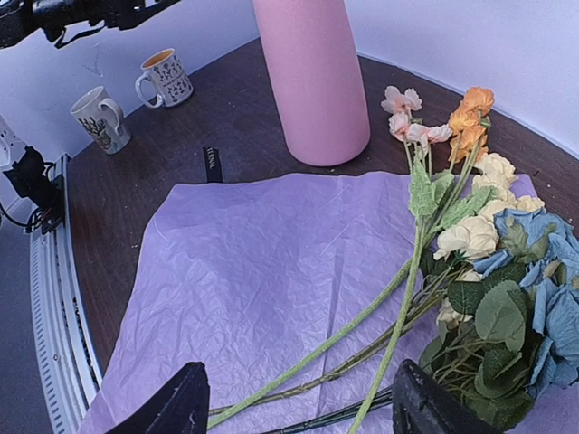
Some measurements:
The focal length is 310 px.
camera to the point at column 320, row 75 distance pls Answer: Roughly 305 mm
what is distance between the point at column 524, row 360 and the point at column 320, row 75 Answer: Roughly 323 mm
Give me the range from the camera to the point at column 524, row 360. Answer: Roughly 159 mm
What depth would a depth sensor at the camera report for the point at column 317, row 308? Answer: Roughly 304 mm
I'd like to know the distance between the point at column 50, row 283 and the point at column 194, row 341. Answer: Roughly 340 mm
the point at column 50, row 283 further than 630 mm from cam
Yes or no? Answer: No
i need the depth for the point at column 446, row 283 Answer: Roughly 259 mm
